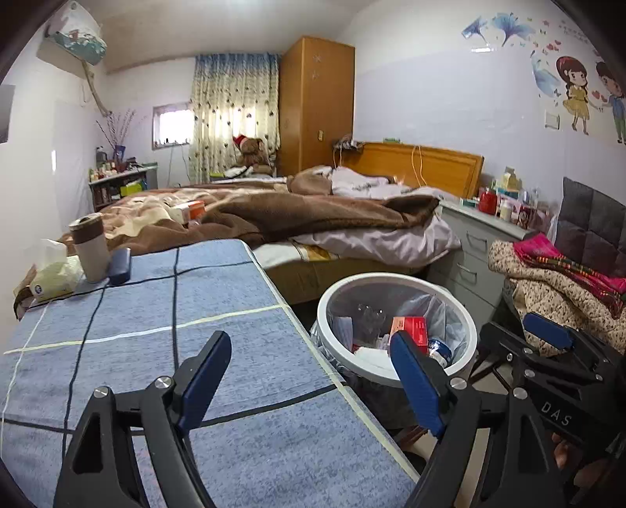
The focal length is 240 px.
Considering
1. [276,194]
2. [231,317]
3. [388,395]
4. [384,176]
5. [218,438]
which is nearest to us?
[218,438]

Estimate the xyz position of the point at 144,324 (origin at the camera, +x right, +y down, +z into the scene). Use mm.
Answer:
(-238, 79, 282)

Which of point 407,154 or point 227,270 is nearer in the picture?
point 227,270

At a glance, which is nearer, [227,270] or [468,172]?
[227,270]

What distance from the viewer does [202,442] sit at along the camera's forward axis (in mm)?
156

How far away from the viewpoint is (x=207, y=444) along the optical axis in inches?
6.12

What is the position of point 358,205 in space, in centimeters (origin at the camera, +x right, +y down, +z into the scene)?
(19.3, -25.1, 90.9)

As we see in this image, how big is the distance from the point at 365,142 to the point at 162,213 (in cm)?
171.8

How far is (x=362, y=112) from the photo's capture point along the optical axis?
1.876 meters

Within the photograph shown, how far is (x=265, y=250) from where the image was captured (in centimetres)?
78.1

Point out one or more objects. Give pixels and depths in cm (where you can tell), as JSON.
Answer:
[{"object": "blue cloth", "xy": [164, 313], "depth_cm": 31.0}, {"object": "dark case", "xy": [119, 261], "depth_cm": 40.1}, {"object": "lidded cup", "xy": [91, 250]}]

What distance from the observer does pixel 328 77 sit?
1.746m

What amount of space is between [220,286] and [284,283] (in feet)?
1.295

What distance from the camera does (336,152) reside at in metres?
2.016

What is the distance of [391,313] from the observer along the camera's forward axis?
424mm

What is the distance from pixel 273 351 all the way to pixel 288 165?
7.888ft

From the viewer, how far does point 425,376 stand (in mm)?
76

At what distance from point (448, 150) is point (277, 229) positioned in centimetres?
112.0
